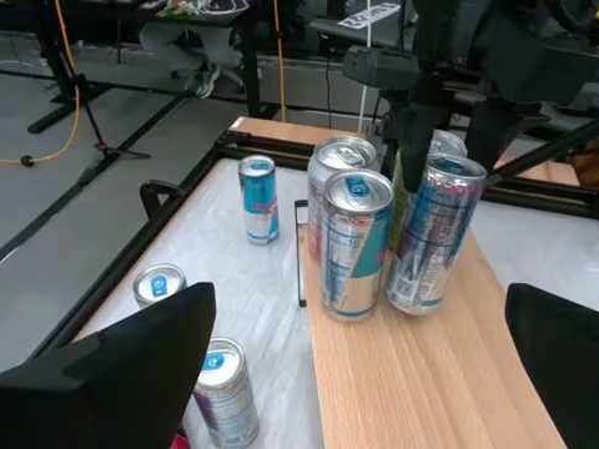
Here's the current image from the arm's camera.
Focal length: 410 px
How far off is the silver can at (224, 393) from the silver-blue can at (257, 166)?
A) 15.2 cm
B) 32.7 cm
B) 32.7 cm
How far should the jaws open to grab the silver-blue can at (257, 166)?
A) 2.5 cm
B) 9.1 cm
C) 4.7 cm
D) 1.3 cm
C) 4.7 cm
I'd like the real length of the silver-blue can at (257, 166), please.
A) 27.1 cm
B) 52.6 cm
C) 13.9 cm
C) 13.9 cm
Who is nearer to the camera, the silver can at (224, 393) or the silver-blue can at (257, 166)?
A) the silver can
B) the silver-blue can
A) the silver can
